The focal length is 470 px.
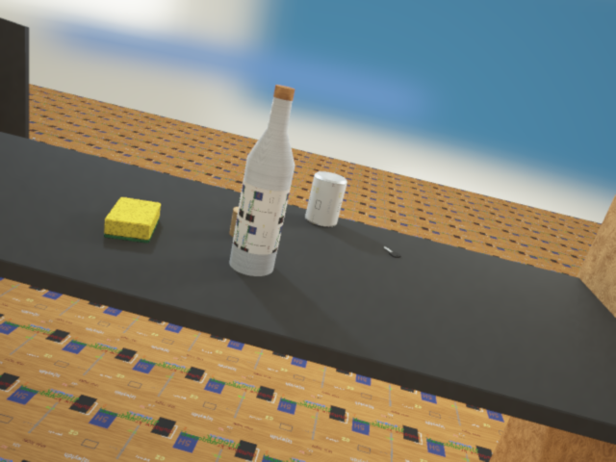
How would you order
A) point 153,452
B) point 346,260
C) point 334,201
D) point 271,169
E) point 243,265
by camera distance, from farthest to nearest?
point 153,452, point 334,201, point 346,260, point 243,265, point 271,169

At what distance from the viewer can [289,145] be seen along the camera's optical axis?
72.8cm

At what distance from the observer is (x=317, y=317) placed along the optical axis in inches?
27.63

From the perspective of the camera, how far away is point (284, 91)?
692mm

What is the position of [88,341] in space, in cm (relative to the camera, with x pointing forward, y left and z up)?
(163.2, 76.1, -38.1)

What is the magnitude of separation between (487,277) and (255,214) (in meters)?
0.54

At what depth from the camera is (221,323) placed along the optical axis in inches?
25.43

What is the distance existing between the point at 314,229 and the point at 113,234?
41.9 centimetres

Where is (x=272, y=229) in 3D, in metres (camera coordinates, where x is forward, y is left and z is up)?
(0.756, 0.056, 0.002)

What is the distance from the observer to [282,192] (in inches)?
29.00

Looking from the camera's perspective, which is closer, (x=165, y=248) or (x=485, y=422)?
(x=165, y=248)

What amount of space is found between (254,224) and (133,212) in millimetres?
238

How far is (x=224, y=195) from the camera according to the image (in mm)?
1114

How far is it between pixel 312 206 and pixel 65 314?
1194 mm

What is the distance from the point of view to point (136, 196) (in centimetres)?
99.0

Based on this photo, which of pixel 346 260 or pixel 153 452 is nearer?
pixel 346 260

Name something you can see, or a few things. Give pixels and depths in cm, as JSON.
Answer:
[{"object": "bottle", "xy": [265, 192], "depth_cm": 72.5}, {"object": "can", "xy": [325, 199], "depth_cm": 103.1}, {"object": "sponge", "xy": [132, 220], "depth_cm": 79.4}]

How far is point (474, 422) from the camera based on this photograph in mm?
1671
